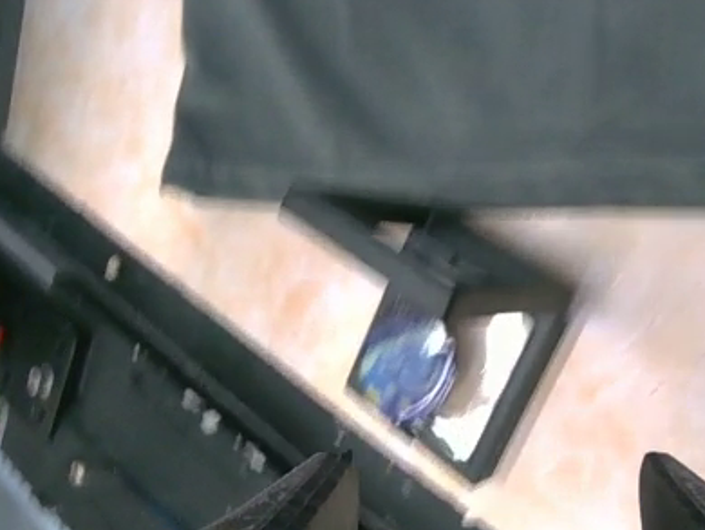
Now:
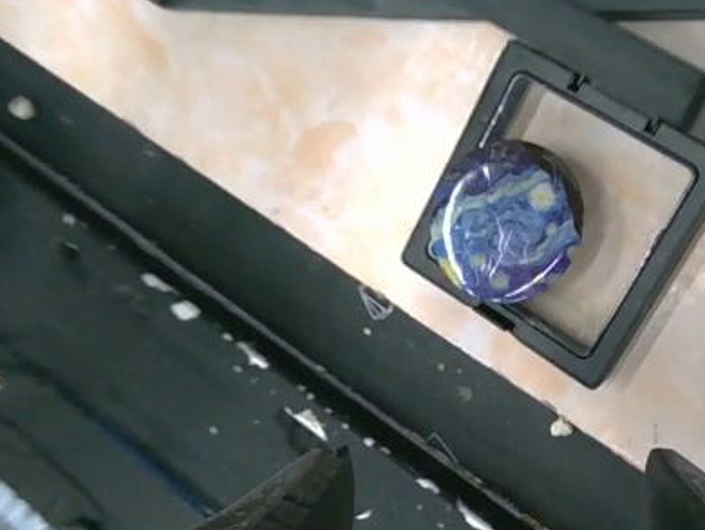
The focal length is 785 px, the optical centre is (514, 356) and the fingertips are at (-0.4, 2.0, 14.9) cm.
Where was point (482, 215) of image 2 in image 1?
[392, 354]
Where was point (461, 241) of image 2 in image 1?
[379, 373]
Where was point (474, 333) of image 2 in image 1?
[400, 443]
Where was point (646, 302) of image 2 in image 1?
[508, 421]
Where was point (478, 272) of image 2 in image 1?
[390, 396]
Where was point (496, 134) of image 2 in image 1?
[402, 295]
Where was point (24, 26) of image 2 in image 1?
[114, 211]
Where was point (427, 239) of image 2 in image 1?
[359, 372]
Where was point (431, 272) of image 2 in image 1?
[365, 396]
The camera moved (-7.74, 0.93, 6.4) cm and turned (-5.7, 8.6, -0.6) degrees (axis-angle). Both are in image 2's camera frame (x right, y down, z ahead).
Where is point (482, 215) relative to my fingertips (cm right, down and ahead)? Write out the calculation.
In image 1: (392, 354)
Lens distortion: small
Without the rotation = (392, 354) rotated by (5.7, -8.6, 0.6) degrees = (267, 272)
Shift in x = 267 - 482 = -215 px
Pixels from centre = 267 - 514 = -247 px
Depth = (focal length × move right - pixels from centre × move ahead) / shift = (785 × (-7.74) - (-247) × 6.4) / (-215) = (-6075.9 - (-1580.8)) / (-215) = -4495.1 / (-215) = 20.9 cm
Right of the camera = (x - centre x) × depth / focal length = (482 - 514) × 20.9 / 785 = -0.9 cm
Down from the camera = (y - centre y) × depth / focal length = (215 - 356) × 20.9 / 785 = -3.8 cm
Offset = (right, down, depth) - fingertips = (-0.9, -3.8, 20.9) - (-0.4, 2.0, 14.9) = (-0.5, -5.8, 6.0) cm
Between the fingers? no
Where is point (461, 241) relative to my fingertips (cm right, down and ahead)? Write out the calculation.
In image 1: (379, 373)
Lens distortion: small
Without the rotation = (379, 373) rotated by (5.7, -8.6, 0.6) degrees = (253, 292)
Shift in x = 253 - 461 = -208 px
Pixels from centre = 253 - 514 = -261 px
Depth = (focal length × move right - pixels from centre × move ahead) / shift = (785 × (-7.74) - (-261) × 6.4) / (-208) = (-6075.9 - (-1670.4)) / (-208) = -4405.5 / (-208) = 21.2 cm
Right of the camera = (x - centre x) × depth / focal length = (461 - 514) × 21.2 / 785 = -1.4 cm
Down from the camera = (y - centre y) × depth / focal length = (241 - 356) × 21.2 / 785 = -3.1 cm
Offset = (right, down, depth) - fingertips = (-1.4, -3.1, 21.2) - (-0.4, 2.0, 14.9) = (-1.0, -5.1, 6.3) cm
Between the fingers? no
